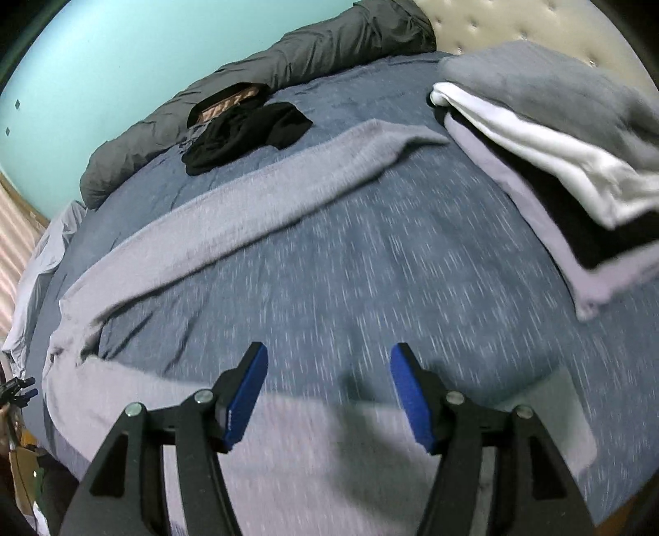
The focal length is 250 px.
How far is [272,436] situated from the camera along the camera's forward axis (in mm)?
156

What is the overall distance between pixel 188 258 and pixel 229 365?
0.19 metres

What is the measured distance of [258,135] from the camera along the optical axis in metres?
0.44

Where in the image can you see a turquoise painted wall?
(103,54)

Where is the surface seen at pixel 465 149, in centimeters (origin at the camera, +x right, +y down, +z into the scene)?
(17.3, -17.0, 25.5)

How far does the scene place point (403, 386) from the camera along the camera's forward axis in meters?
0.10

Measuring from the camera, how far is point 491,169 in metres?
0.22

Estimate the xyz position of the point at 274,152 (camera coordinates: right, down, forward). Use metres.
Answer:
(-0.104, -0.254, 0.435)

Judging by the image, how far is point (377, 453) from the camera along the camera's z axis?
130mm

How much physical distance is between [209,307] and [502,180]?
1.171 ft

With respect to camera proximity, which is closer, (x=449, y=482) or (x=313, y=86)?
(x=449, y=482)

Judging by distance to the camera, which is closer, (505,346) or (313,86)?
(505,346)

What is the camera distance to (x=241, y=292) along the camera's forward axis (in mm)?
269

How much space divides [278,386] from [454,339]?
14.2cm

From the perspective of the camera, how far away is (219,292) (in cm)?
28.3

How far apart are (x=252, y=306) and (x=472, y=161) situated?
306 millimetres

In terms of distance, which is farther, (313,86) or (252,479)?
(313,86)

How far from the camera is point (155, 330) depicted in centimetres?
29.3
